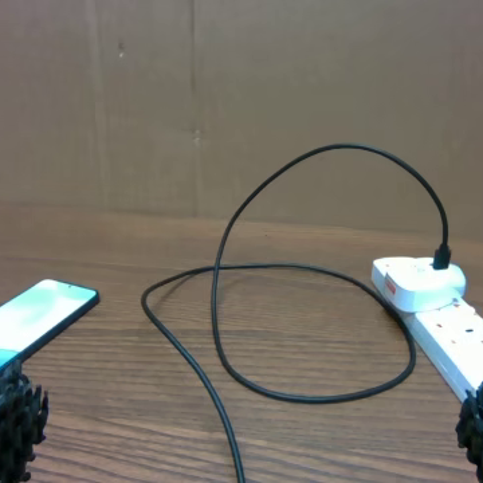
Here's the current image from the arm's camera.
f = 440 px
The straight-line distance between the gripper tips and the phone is 15in.
